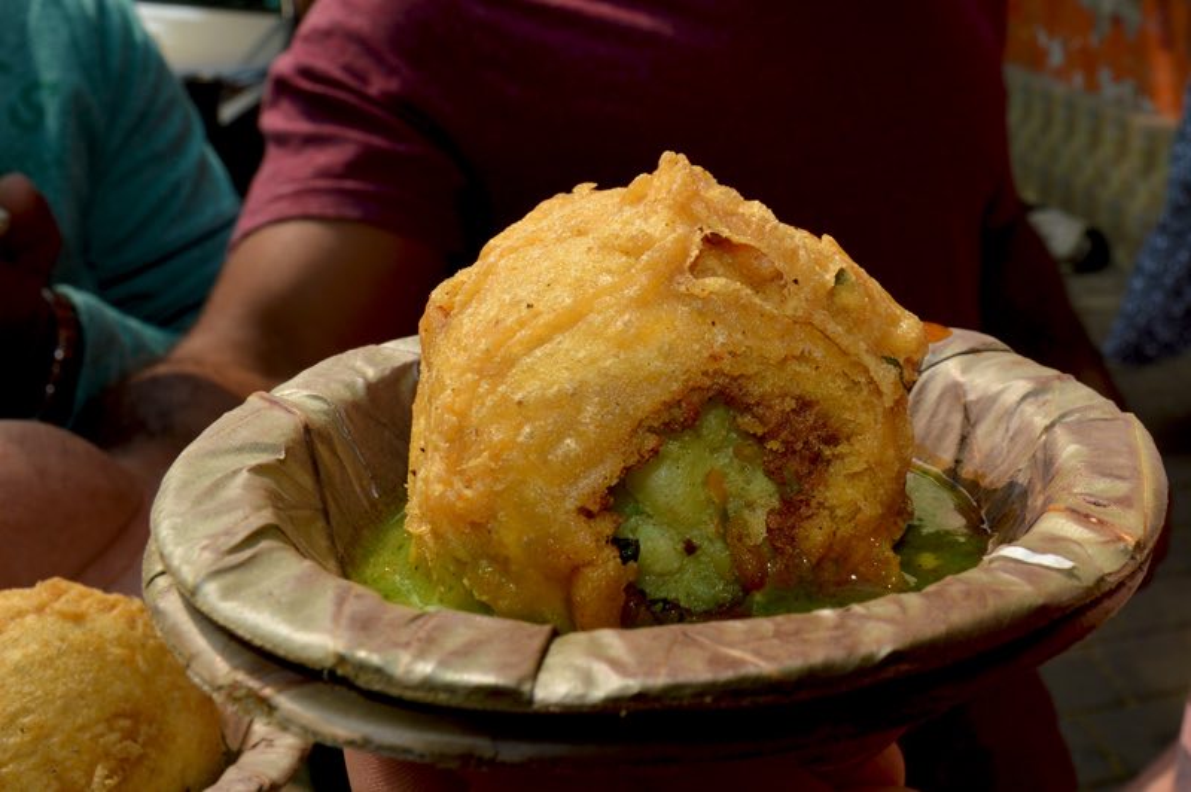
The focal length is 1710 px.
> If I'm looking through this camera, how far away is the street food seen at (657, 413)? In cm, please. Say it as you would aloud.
twenty-three centimetres
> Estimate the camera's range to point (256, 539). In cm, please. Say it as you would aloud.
twenty-three centimetres
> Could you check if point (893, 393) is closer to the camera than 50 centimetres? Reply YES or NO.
YES
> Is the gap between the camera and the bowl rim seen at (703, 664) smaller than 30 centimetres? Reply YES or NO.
YES
